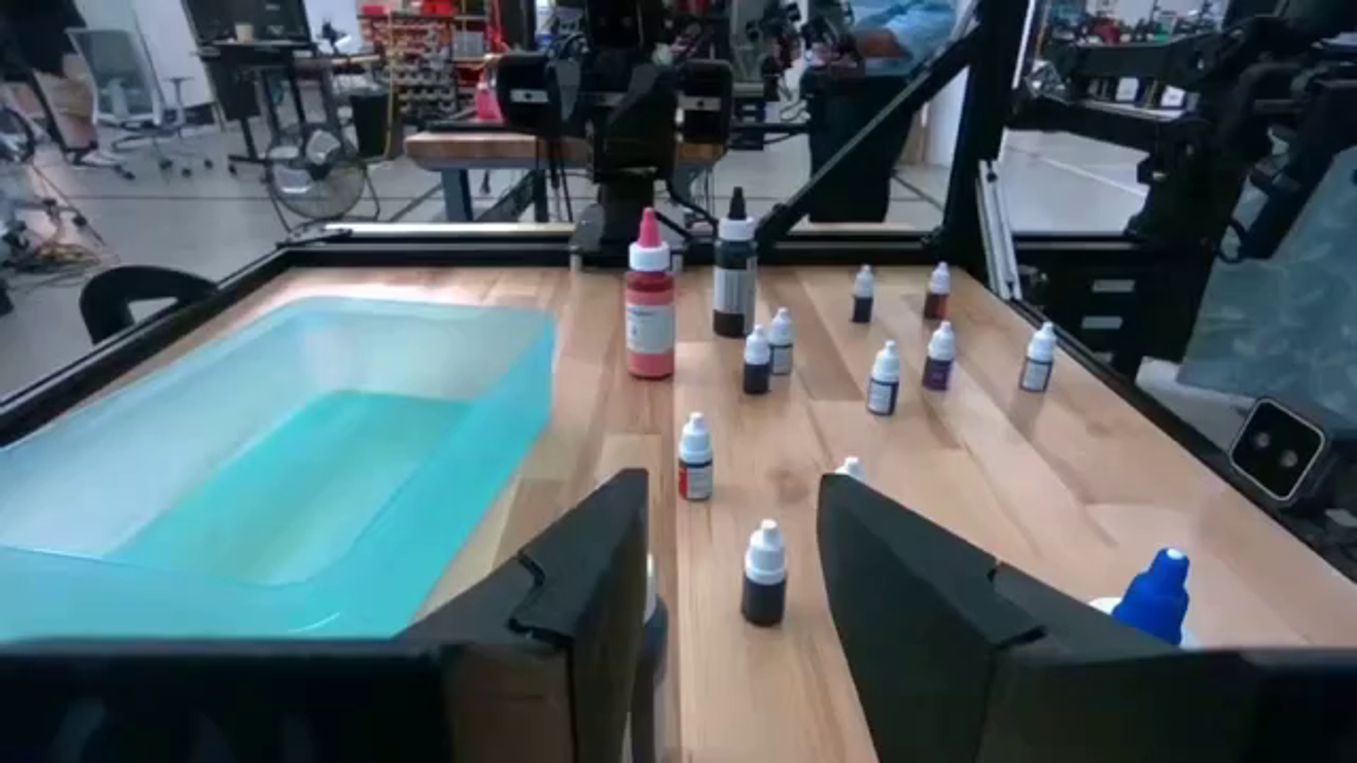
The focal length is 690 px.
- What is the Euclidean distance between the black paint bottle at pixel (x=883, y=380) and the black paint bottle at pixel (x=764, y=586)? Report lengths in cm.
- 21 cm
